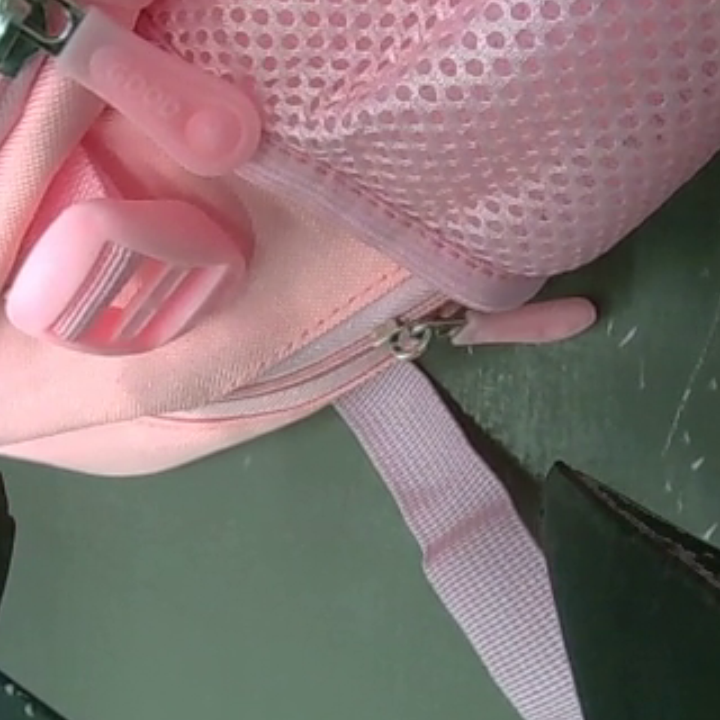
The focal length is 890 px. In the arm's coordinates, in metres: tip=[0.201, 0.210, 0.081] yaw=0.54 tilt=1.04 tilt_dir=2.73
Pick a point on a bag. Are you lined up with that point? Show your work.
Bag: pixel (257, 46)
Spot straight below the gripper: (498, 433)
Gap right in the image ≈ 0.011 m (measured in the arm's xy plane; from this camera angle, the point appears left of the landing spot)
Gap up in the image ≈ 0.067 m
Image right, in the arm's axes = (cos(yaw), sin(yaw)) = (cos(0.54), sin(0.54)) = (0.858, 0.514)
Image up, in the arm's axes = (-sin(yaw), cos(yaw)) = (-0.514, 0.858)
Move = gap right × image right + gap up × image up = 0.011 × (0.858, 0.514) + 0.067 × (-0.514, 0.858) = (-0.025, 0.063) m
Goal = tip + move = (0.201, 0.210) + (-0.025, 0.063) = (0.176, 0.273) m
Distance to move = √((-0.025)² + 0.063²) = 0.068 m
Lined up (within 0.02 m)? 0.068 ≥ 0.02, so no
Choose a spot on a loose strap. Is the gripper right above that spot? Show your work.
Loose strap: pixel (482, 563)
Spot straight below the gripper: (498, 433)
Gap right in the image ≈ 0.002 m
Gap up in the image ≈ -0.028 m
Image right, in the arm's axes = (cos(yaw), sin(yaw)) = (cos(0.54), sin(0.54)) = (0.858, 0.514)
Image up, in the arm's axes = (-sin(yaw), cos(yaw)) = (-0.514, 0.858)
Move = gap right × image right + gap up × image up = 0.002 × (0.858, 0.514) + (-0.028) × (-0.514, 0.858) = (0.016, -0.023) m
Goal = tip + move = (0.201, 0.210) + (0.016, -0.023) = (0.217, 0.187) m
Distance to move = √(0.016² + (-0.023)²) = 0.028 m
Lined up (within 0.02 m)? 0.028 ≥ 0.02, so no
